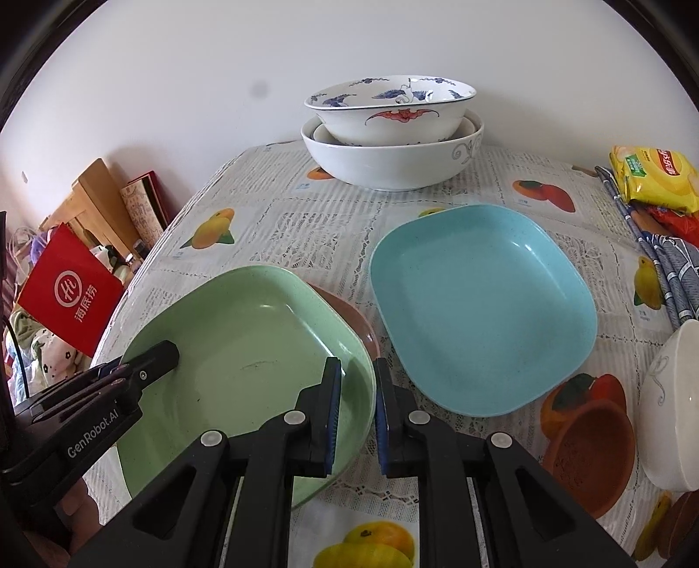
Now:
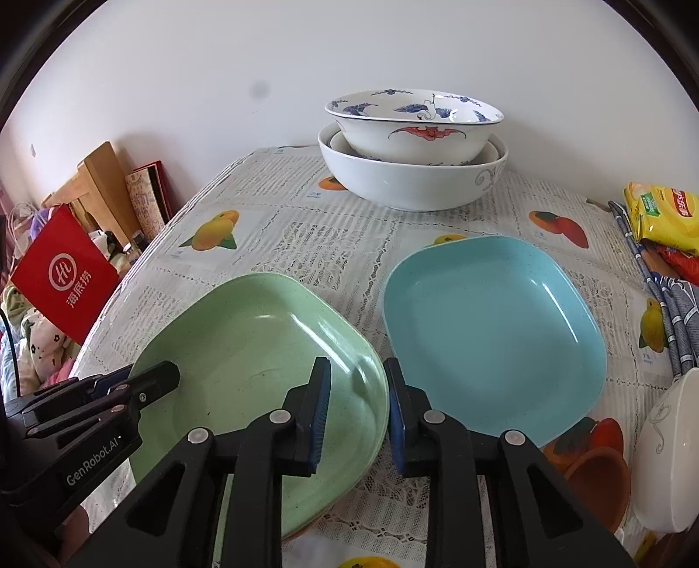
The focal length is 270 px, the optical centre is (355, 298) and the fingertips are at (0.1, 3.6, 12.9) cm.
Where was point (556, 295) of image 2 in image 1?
[541, 257]
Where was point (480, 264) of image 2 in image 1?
[464, 233]
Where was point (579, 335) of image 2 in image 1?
[569, 295]
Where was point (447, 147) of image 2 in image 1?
[422, 126]
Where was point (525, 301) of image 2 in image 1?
[511, 265]
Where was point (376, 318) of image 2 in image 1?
[368, 291]
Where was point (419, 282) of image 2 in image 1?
[405, 254]
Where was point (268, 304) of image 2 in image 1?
[264, 294]
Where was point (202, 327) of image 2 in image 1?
[201, 313]
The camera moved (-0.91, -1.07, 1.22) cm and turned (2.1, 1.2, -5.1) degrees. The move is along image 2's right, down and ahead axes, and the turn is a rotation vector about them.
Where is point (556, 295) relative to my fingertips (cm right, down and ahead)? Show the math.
Match in image 1: (541, 257)
Lens distortion: too large to triangulate
Estimated depth ~ 15.8 cm
Right of the camera ~ 14.8 cm
Down from the camera ~ -0.2 cm
From the fingertips = (right, down, depth) - fingertips = (14.8, -0.2, 15.8) - (0.1, 3.6, 12.9) = (14.7, -3.8, 2.9) cm
If I closed now, would that point be between the fingertips? no
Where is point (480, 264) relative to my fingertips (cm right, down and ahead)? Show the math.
Match in image 1: (464, 233)
Lens distortion: too large to triangulate
Estimated depth ~ 18.4 cm
Right of the camera ~ 9.3 cm
Down from the camera ~ -2.5 cm
From the fingertips = (right, down, depth) - fingertips = (9.3, -2.5, 18.4) - (0.1, 3.6, 12.9) = (9.2, -6.1, 5.5) cm
If I closed now, would that point be between the fingertips? no
